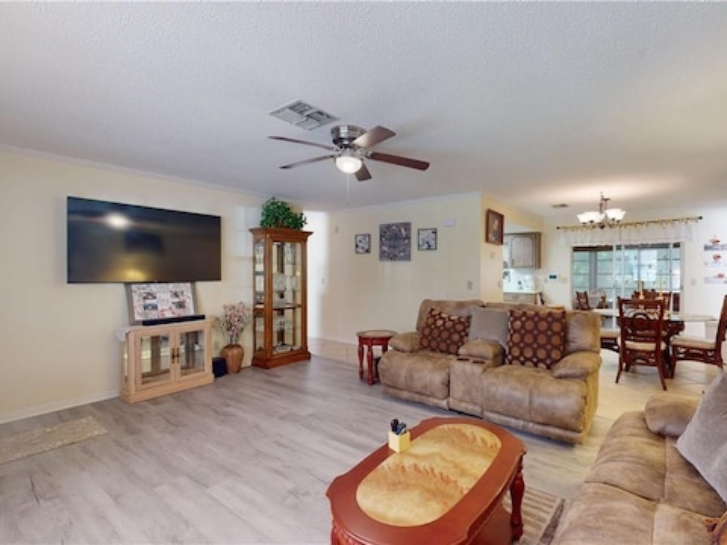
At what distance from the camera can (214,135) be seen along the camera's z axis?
3.12 m

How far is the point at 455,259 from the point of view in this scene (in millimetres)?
5142

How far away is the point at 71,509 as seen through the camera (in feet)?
7.36

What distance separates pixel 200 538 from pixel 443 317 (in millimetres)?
2673

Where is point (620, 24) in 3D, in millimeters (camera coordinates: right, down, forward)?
(1117, -1074, 1516)

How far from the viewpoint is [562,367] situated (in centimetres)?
277

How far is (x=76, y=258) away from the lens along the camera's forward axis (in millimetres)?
3855

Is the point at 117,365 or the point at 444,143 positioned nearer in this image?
the point at 444,143

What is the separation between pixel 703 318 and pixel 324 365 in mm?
4745

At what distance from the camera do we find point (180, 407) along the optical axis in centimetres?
371

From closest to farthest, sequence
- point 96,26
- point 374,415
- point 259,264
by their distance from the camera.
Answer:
point 96,26 < point 374,415 < point 259,264

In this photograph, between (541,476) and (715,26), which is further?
(541,476)

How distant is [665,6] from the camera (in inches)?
55.0

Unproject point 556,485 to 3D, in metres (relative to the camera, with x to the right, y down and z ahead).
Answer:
(1.17, 1.28, 2.15)

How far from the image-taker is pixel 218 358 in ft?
15.9

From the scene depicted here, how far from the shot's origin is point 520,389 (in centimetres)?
279

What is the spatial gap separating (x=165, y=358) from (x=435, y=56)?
397 cm

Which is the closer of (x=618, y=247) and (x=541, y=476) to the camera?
(x=541, y=476)

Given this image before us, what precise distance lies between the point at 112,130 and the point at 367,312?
4.12m

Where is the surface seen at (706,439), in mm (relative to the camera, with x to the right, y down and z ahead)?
(1395, 680, 1381)

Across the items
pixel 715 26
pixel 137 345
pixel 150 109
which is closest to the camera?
pixel 715 26

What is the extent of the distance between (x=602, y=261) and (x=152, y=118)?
7478 millimetres

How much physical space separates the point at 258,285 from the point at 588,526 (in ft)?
15.7
